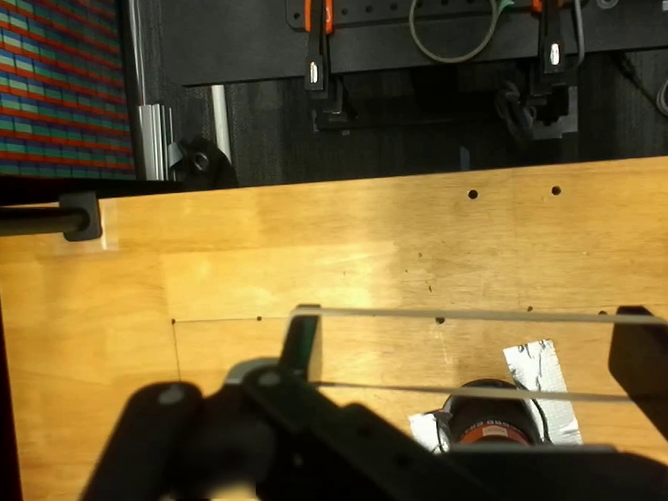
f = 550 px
### Let me know whether the bench at <221, 274> is farther from the camera than 30 cm.
Yes.

### From where this photo was taken, how far away is point <266, 94>? Round it.
The image puts point <266, 94> at a depth of 137 cm.

### distance from camera to point <421, 87>? Round it.
Point <421, 87> has a depth from the camera of 121 cm.

### Need depth of point <665, 305> from the camera. Round it.
The image puts point <665, 305> at a depth of 51 cm.

### What's nearer the camera in this picture, point <158, 378> or the jar at <493, 428>?
Weighing point <158, 378> against the jar at <493, 428> for camera distance, the nearer is the jar at <493, 428>.

### Guess how far point <455, 43> is from the lens. Round it.
From where the picture was taken, point <455, 43> is about 64 cm away.

